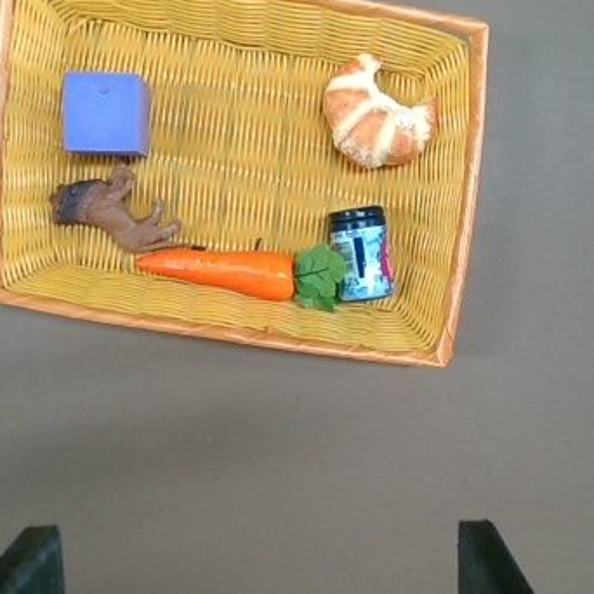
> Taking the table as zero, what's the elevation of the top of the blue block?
0.066m
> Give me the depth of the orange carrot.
0.581m
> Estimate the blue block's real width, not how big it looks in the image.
0.067m
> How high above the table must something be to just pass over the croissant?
0.049m
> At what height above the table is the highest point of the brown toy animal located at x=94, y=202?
0.031m
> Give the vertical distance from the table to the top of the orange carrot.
0.037m
